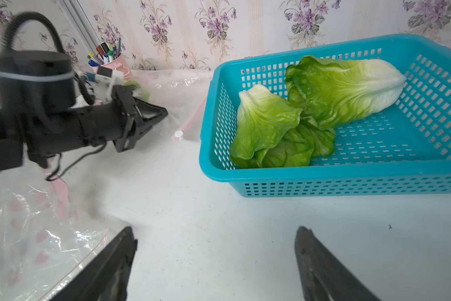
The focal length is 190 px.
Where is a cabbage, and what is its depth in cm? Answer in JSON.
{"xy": [339, 90], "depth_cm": 30.8}
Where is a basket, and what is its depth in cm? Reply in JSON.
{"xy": [414, 149], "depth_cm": 29.2}
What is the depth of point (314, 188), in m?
0.26
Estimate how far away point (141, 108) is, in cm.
34.5
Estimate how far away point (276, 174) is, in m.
0.21
